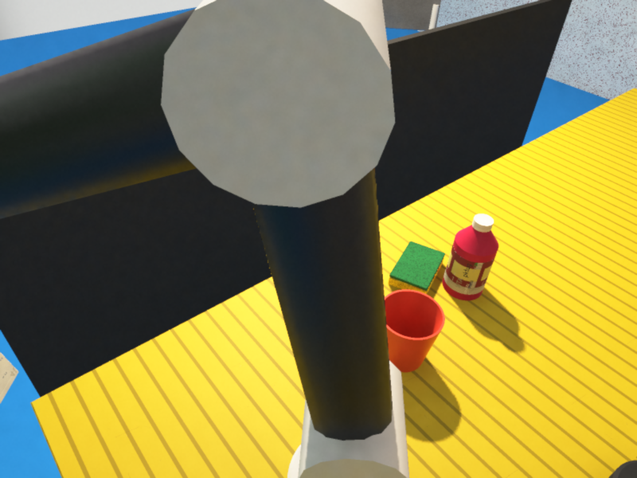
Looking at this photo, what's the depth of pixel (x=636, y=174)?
115.9 cm
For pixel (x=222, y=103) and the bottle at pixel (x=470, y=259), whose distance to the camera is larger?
The bottle at pixel (x=470, y=259)
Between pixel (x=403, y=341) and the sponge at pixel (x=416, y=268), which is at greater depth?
The sponge at pixel (x=416, y=268)
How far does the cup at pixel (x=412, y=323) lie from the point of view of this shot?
73.8 cm
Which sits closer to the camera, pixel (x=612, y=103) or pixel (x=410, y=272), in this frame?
Pixel (x=410, y=272)
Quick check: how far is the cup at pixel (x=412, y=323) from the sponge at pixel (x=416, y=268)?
13.7 cm
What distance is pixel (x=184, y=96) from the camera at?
21.2 cm
